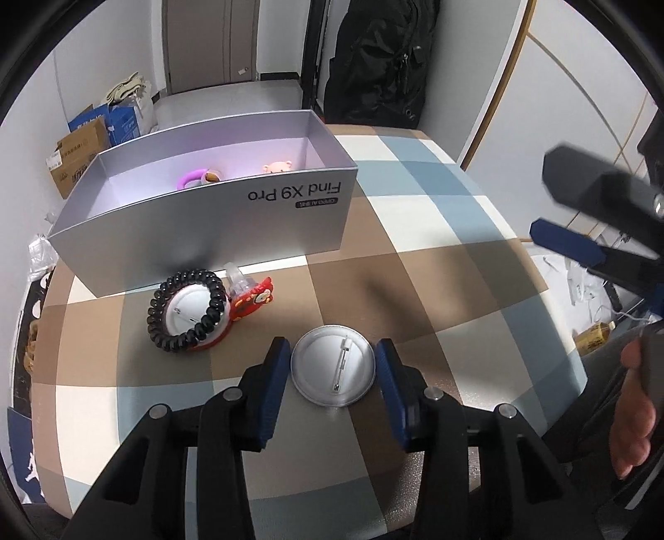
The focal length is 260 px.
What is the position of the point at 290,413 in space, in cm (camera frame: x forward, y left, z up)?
(10.9, 1.9, -6.2)

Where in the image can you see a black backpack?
[375, 62]

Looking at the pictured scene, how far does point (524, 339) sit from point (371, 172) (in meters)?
0.20

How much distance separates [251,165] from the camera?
0.620 feet

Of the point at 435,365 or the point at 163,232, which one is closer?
the point at 163,232

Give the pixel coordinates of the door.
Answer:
[212, 41]

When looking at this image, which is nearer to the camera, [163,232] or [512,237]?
[163,232]

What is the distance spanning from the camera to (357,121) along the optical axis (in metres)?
0.44

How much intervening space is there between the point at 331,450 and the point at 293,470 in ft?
0.07

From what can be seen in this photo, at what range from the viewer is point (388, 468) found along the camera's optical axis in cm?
9.8

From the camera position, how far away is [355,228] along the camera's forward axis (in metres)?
0.18

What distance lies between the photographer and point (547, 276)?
79.8cm

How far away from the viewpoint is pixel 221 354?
0.12 meters

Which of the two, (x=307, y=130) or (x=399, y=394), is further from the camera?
(x=307, y=130)

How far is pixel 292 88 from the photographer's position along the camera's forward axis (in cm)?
158.2

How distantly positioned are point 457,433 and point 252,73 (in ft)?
8.42

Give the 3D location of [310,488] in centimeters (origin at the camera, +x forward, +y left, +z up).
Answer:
(8.9, 0.9, -9.3)

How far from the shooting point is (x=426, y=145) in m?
0.29

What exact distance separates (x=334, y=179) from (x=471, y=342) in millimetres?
125
